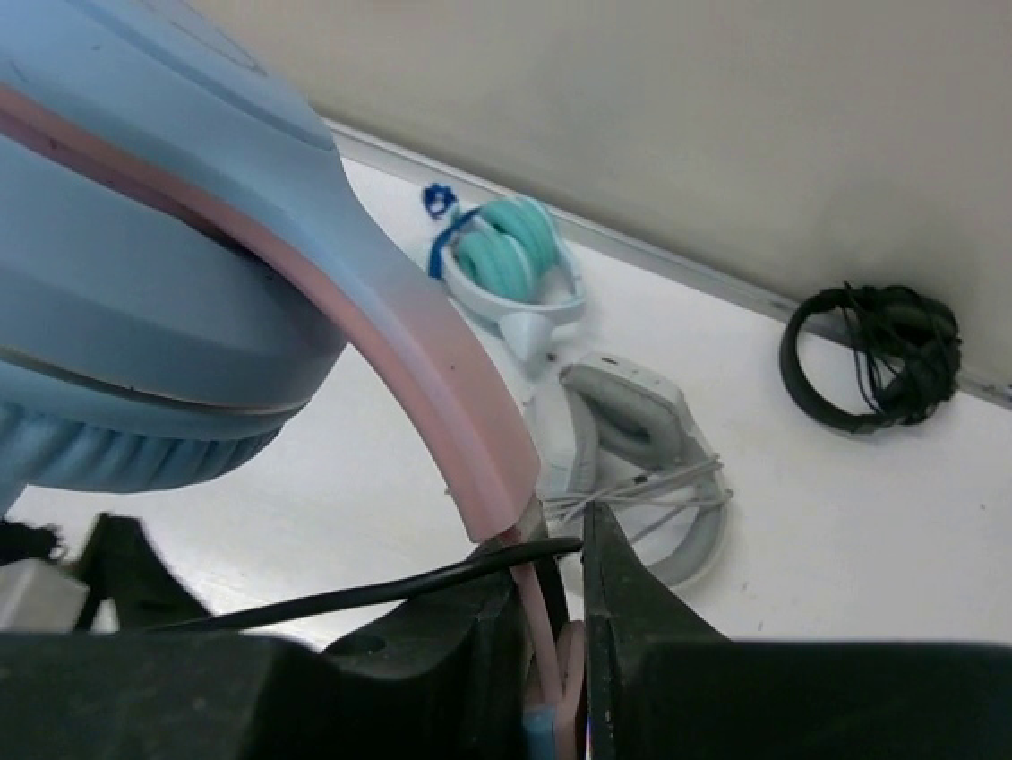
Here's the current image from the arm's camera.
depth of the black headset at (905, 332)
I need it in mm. 712 millimetres.
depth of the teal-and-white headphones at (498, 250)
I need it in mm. 646 millimetres.
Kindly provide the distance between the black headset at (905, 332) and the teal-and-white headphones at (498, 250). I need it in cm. 41.5 centimetres.
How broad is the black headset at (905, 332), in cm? 17.4 centimetres.
